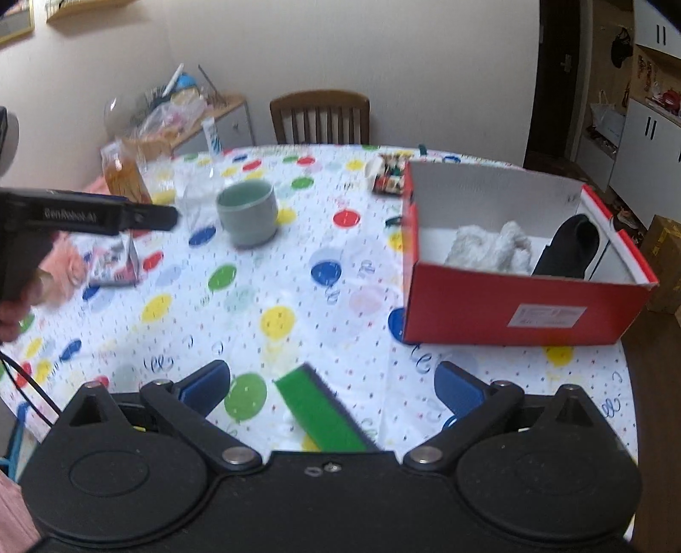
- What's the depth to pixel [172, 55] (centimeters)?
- The camera is 105.4 centimeters from pixel [172, 55].
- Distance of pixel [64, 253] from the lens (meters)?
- The depth is 0.398 meters.
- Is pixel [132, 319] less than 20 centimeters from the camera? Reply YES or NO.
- NO
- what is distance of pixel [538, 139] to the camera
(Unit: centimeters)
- I'd estimate 228.8 centimeters.
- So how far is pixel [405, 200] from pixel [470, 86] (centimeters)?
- Somewhere around 109.1 centimeters.
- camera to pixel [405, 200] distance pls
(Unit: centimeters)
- Maybe 36.7 centimeters.
